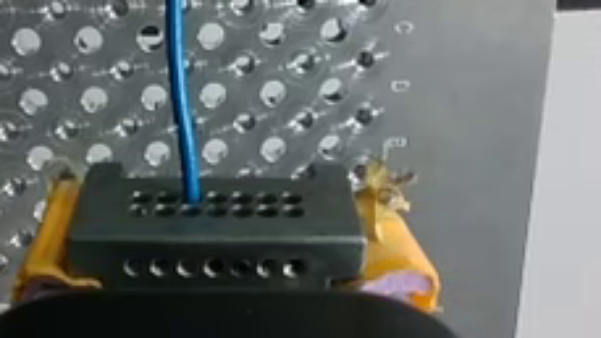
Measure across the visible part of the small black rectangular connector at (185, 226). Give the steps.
True size ≈ 4.1 cm
Endpoints: (72, 226), (360, 226)
Size in pixels = 360 - 72 = 288 px
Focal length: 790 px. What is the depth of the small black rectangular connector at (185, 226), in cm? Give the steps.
Distance = focal length · true size / size in pixels = 790 · 4.1 / 288 = 11.2 cm
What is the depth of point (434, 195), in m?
0.304
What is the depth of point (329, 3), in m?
0.273
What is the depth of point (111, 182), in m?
0.122
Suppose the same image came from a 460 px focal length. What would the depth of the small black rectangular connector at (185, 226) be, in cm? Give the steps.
Distance = focal length · true size / size in pixels = 460 · 4.1 / 288 = 6.5 cm
